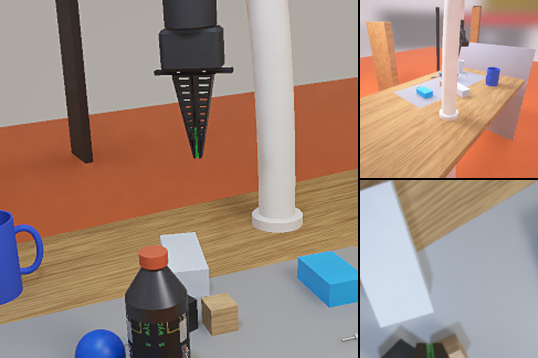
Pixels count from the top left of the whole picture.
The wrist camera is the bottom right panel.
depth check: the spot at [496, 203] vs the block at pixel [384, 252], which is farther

spot at [496, 203]

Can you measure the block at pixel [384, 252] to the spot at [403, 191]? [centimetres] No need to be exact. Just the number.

7

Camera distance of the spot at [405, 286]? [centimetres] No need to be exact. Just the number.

27

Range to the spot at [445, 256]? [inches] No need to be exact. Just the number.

12

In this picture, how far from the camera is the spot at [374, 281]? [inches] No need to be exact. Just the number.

10

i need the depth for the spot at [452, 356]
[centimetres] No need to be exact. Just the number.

31

